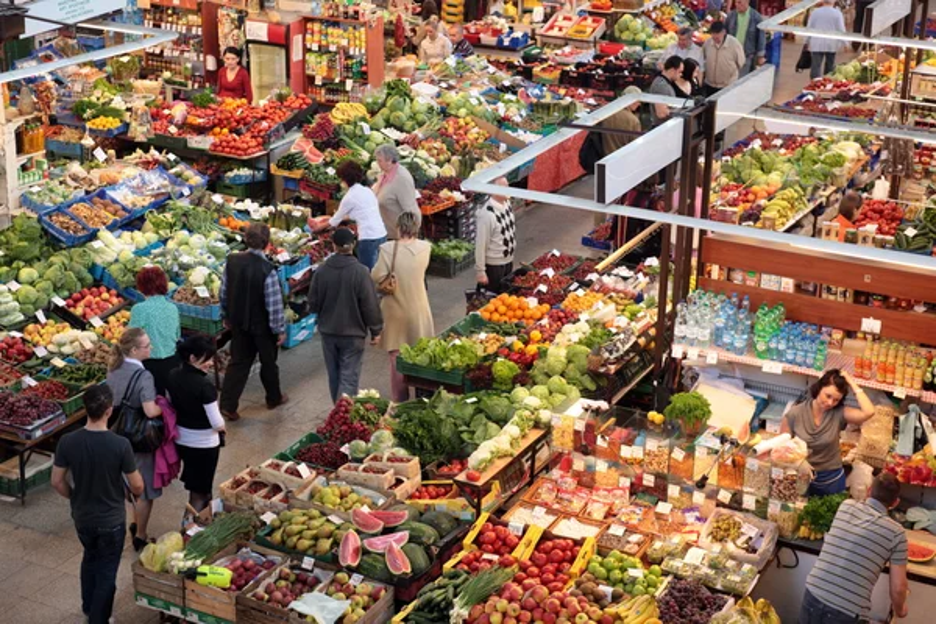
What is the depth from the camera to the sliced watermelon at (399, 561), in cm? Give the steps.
Edge pixels: (391, 543), (407, 576)
Physical span across the line of sight ≈ 18.8 cm
Span in pixels = sqrt((407 - 391)^2 + (576 - 543)^2) = 37 px
Focal length ≈ 1420 px
Depth = focal length * physical span / span in pixels = 1420 * 18.8 / 37 = 721.5 cm
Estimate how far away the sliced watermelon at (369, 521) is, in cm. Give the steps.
Edge pixels: (352, 510), (378, 532)
Physical span across the line of sight ≈ 18.2 cm
Span in pixels = sqrt((378 - 352)^2 + (532 - 510)^2) = 34 px
Depth = focal length * physical span / span in pixels = 1420 * 18.2 / 34 = 760.1 cm
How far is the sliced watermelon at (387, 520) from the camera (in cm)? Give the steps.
Edge pixels: (370, 513), (409, 513)
Physical span across the line of sight ≈ 20.7 cm
Span in pixels = 409 - 370 = 39 px
Depth = focal length * physical span / span in pixels = 1420 * 20.7 / 39 = 753.7 cm
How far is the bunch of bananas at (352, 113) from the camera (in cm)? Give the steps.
Edge pixels: (330, 115), (366, 109)
Physical span across the line of sight ≈ 37.4 cm
Span in pixels = sqrt((366 - 330)^2 + (115 - 109)^2) = 36 px
Depth = focal length * physical span / span in pixels = 1420 * 37.4 / 36 = 1475.2 cm
